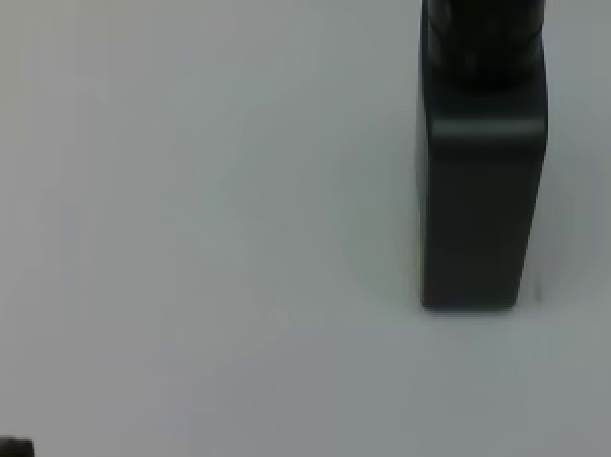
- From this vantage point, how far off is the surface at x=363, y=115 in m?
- In camera coordinates, the surface at x=363, y=115 has a depth of 0.462 meters.
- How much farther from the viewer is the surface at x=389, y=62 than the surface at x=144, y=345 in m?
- Relative to the camera, the surface at x=389, y=62 is deeper than the surface at x=144, y=345 by 0.065 meters.
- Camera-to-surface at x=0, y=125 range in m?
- The distance from the camera to the surface at x=0, y=125 is 0.466 meters.
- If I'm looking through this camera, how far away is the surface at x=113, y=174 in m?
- The surface at x=113, y=174 lies at roughly 0.451 meters from the camera.
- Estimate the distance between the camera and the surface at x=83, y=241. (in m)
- The camera sees the surface at x=83, y=241 at a depth of 0.435 meters.
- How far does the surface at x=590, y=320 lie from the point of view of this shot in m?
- The surface at x=590, y=320 has a depth from the camera of 0.408 meters.
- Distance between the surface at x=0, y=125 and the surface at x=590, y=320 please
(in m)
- The distance from the surface at x=0, y=125 to the surface at x=590, y=320 is 0.232 meters.
